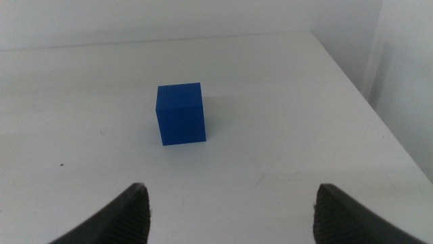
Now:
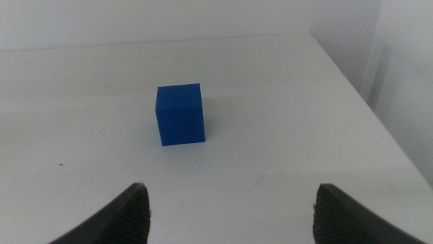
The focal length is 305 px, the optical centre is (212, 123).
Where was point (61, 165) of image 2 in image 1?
[61, 165]
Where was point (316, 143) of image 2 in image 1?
[317, 142]
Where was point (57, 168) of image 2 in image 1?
[57, 168]
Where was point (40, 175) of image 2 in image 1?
[41, 175]
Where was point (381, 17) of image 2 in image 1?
[382, 16]
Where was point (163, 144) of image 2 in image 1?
[164, 144]
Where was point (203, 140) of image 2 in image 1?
[204, 140]
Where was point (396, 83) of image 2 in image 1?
[397, 82]
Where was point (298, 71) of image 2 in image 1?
[299, 70]
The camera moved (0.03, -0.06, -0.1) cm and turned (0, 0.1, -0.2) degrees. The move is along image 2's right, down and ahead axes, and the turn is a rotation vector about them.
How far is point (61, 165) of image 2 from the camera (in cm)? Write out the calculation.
Same point in image 1: (61, 165)
Lens distortion: small
With the camera's turn undone = (61, 165) rotated by (0, -0.1, 0.2) degrees = (60, 165)
Parallax in x = 60 - 61 = -1 px, too small to triangulate
Estimated depth: about 33.7 cm
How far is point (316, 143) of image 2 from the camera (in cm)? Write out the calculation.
Same point in image 1: (317, 142)
Lens distortion: small
With the camera's turn undone = (317, 142) rotated by (0, -0.1, 0.2) degrees = (316, 142)
Parallax in y = 142 - 143 = -1 px, too small to triangulate
Estimated depth: about 34.5 cm
